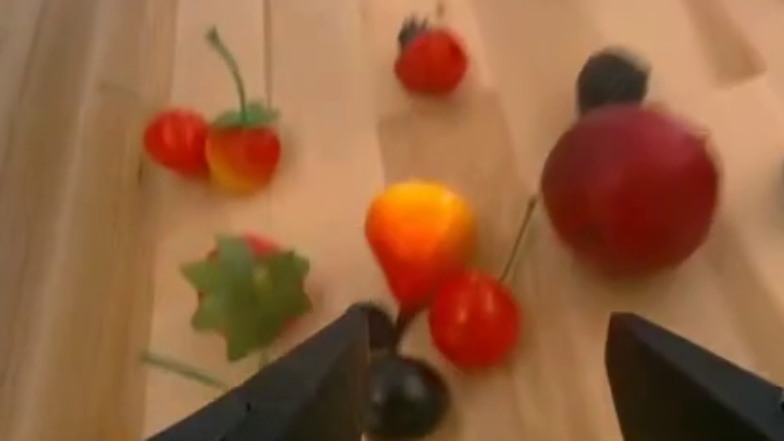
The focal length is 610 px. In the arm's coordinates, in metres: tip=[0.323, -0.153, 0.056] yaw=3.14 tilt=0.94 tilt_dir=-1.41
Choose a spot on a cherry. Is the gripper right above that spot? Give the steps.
Cherry: pixel (477, 321)
Going straight down, the gripper lands at: (533, 435)
Error right in the image ≈ -0.011 m
Error up in the image ≈ 0.026 m
Image right, in the arm's axes = (cos(yaw), sin(yaw)) = (cos(3.14), sin(3.14)) = (-1.000, 0.002)
Image up, in the arm's axes = (-sin(yaw), cos(yaw)) = (-0.002, -1.000)
Move = error right * image right + error up * image up = -0.011 * (-1.000, 0.002) + 0.026 * (-0.002, -1.000) = (0.011, -0.026) m
Target = tip + move = (0.323, -0.153) + (0.011, -0.026) = (0.334, -0.179) m
Distance to move = sqrt(0.011^2 + (-0.026)^2) = 0.028 m
Lined up (within 0.02 m)? 0.028 >= 0.02, so no
